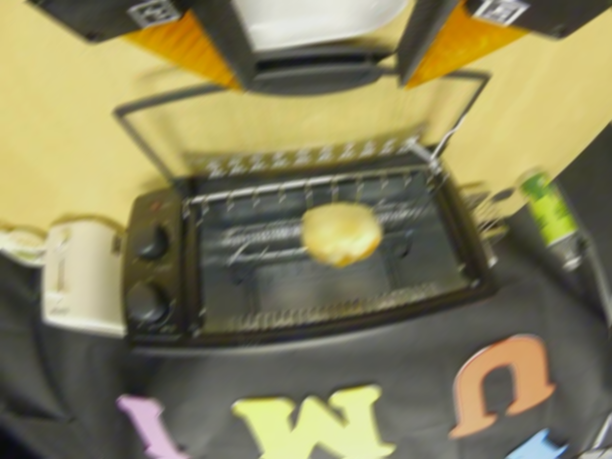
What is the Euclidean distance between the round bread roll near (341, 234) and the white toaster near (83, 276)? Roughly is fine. 12 inches
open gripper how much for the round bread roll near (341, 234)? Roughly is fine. 3 inches
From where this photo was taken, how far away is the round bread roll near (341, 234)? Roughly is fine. 9 inches
